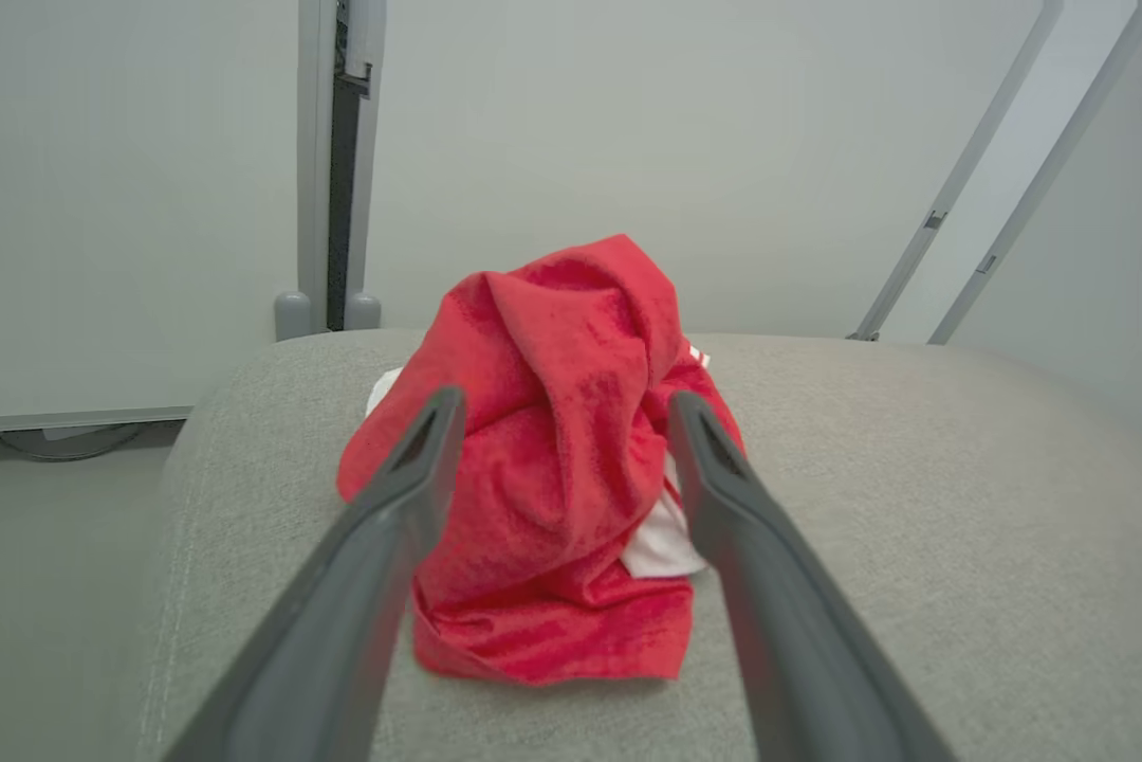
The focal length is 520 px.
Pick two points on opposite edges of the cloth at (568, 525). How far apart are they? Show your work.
Physical size: about 16.3 cm
Edge pixels: (458, 285), (638, 676)
Apparent size = sqrt((638 - 458)^2 + (676 - 285)^2) = 430 px
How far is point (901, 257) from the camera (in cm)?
105.5
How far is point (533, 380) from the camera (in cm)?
18.2
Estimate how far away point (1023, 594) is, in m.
0.27
